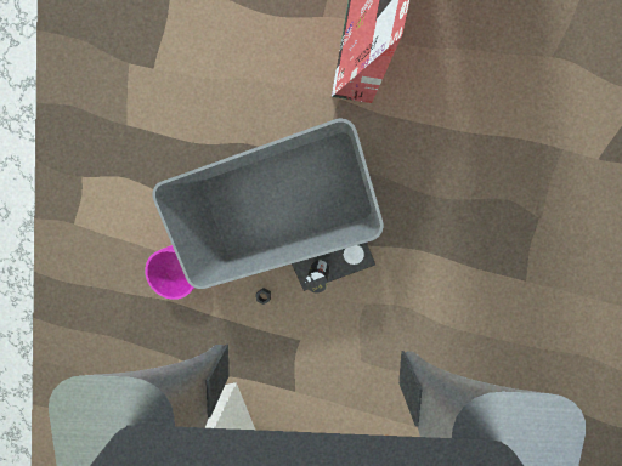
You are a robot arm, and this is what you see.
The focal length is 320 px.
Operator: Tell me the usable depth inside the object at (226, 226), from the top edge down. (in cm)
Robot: 7
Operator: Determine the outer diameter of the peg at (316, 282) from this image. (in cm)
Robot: 2
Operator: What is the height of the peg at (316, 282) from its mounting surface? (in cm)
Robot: 3
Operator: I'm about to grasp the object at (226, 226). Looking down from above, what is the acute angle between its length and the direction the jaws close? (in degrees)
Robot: 20
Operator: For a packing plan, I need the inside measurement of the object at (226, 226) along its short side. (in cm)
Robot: 8
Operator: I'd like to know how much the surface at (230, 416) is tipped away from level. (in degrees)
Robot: 90
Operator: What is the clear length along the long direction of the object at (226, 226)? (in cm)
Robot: 14
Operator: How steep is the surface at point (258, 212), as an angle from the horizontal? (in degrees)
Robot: 0
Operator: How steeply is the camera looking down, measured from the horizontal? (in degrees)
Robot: 76
